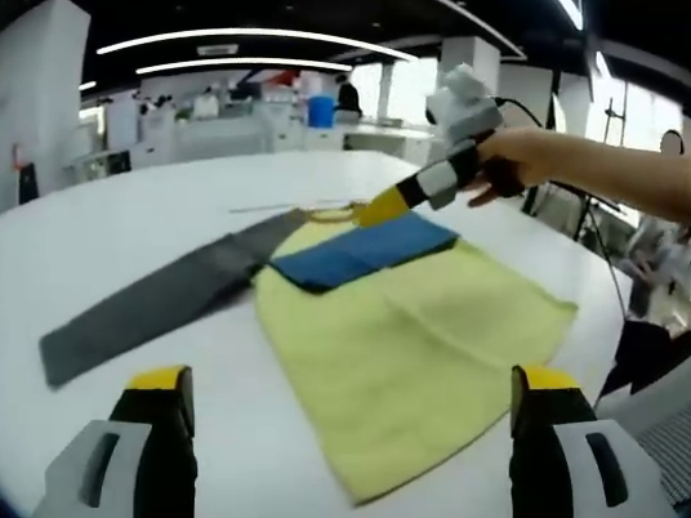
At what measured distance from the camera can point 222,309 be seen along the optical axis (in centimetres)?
26.2

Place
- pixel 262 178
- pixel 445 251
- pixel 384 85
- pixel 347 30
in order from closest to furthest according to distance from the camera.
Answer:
1. pixel 445 251
2. pixel 262 178
3. pixel 347 30
4. pixel 384 85

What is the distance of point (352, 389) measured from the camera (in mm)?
197

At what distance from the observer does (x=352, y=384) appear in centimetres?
20.1

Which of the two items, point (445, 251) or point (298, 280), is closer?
point (298, 280)

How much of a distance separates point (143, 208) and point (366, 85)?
21.097 feet

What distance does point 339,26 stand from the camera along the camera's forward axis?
3.646 m

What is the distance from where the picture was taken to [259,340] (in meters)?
0.235

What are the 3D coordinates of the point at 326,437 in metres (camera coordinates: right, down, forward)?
(-0.013, 0.123, 0.160)

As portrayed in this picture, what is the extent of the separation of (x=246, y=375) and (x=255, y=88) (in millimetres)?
6154

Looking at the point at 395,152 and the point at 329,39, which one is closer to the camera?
the point at 395,152

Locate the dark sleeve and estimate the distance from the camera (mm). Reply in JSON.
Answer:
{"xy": [159, 291], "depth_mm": 267}

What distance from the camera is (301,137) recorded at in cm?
232.4

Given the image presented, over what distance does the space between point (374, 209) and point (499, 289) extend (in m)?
0.206

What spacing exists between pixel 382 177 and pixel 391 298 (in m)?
0.587

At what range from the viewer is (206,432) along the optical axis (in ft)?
0.487

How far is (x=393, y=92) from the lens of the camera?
5077mm

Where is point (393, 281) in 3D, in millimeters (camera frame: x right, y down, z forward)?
(58, 27, 327)
